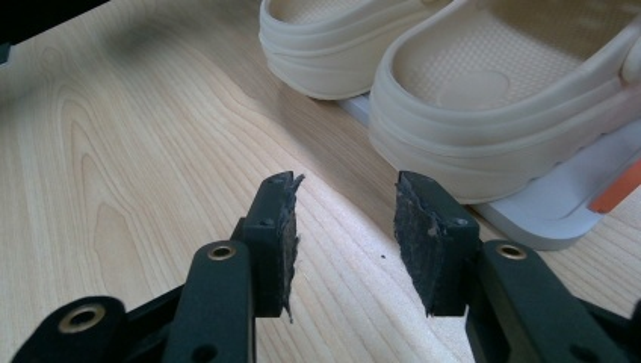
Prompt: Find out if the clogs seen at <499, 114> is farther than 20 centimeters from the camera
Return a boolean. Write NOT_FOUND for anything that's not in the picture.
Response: false

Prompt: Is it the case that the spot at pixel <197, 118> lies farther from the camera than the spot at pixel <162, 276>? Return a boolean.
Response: true

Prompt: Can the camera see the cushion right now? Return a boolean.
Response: false

